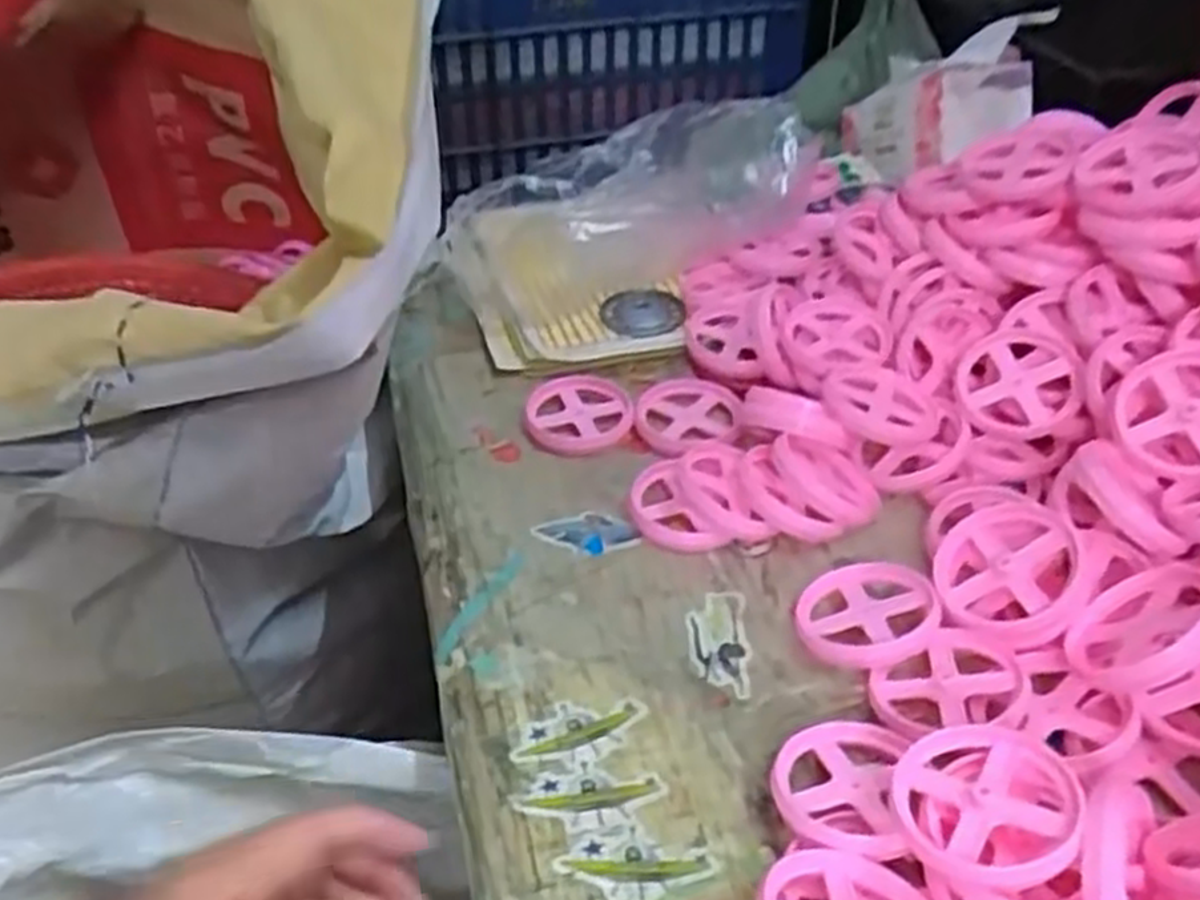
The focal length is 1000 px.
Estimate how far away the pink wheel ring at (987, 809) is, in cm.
36.0
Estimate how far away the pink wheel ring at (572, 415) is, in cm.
59.9
